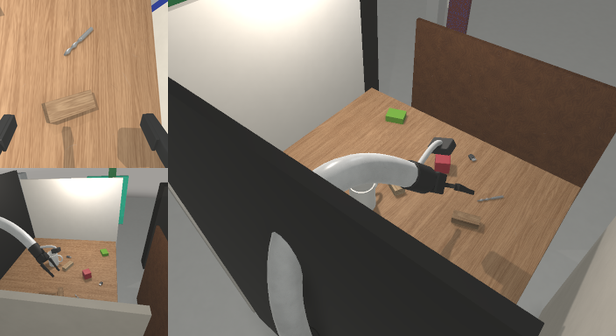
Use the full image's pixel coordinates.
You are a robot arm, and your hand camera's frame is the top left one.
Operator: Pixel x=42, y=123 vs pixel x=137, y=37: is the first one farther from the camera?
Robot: no
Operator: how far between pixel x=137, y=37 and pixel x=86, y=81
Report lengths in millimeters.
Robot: 170
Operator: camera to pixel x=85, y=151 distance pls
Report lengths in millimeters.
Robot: 259
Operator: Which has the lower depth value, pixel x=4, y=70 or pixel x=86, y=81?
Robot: pixel x=4, y=70
